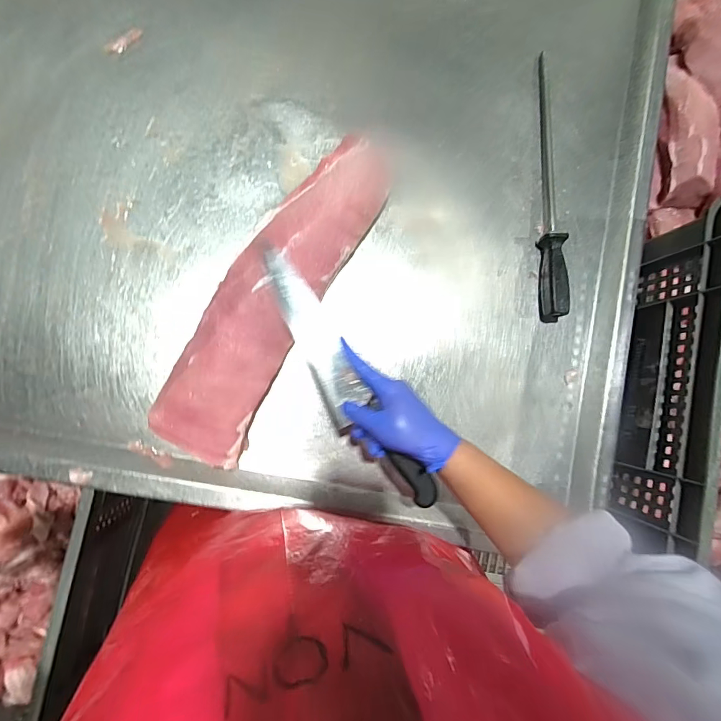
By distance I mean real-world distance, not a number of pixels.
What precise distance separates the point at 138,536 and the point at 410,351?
0.667 m

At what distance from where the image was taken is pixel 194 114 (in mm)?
574

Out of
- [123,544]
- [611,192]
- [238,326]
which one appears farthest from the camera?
[123,544]

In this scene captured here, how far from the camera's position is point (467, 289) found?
605 millimetres

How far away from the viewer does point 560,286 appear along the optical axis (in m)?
0.579

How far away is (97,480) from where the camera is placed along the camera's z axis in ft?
1.638

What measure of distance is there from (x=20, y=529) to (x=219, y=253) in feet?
2.010

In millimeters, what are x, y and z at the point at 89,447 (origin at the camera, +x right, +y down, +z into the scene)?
(-342, 110, 517)

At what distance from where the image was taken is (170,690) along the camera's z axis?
233 mm

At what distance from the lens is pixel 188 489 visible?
0.515 meters

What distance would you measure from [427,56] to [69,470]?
0.757 metres

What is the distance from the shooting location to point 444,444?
16.85 inches

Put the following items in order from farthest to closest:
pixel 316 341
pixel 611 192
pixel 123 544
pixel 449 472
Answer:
pixel 123 544
pixel 611 192
pixel 316 341
pixel 449 472

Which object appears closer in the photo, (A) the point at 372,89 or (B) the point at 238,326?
(B) the point at 238,326

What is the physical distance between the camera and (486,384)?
60.1 cm

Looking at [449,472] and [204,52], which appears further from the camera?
[204,52]

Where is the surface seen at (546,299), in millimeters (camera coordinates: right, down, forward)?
(270, -89, 596)

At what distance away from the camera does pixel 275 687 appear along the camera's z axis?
0.716 ft

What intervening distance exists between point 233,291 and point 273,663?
394 mm

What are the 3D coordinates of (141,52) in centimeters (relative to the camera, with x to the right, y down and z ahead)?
(-30.5, -42.9, 57.1)

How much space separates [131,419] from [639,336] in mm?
731

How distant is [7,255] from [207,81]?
0.358m
